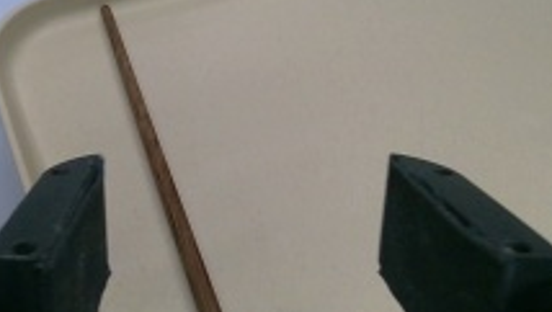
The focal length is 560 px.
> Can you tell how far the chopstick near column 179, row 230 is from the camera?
17.5 centimeters.
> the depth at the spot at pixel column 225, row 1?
24.7 centimeters.
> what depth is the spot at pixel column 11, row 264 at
6.6 centimeters.
